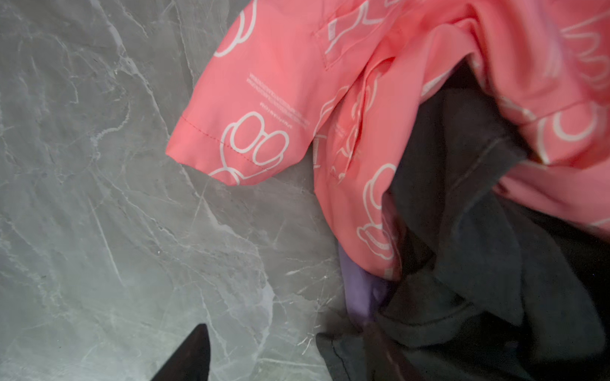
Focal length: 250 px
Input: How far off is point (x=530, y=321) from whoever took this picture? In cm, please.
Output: Approximately 12.9 cm
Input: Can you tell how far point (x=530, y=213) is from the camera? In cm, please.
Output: Approximately 16.0 cm
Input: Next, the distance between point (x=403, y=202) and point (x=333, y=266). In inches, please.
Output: Approximately 3.6 in
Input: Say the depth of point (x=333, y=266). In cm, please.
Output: Approximately 21.5 cm
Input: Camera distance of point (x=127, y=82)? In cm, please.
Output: Approximately 20.1 cm
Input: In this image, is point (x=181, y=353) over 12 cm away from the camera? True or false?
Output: False
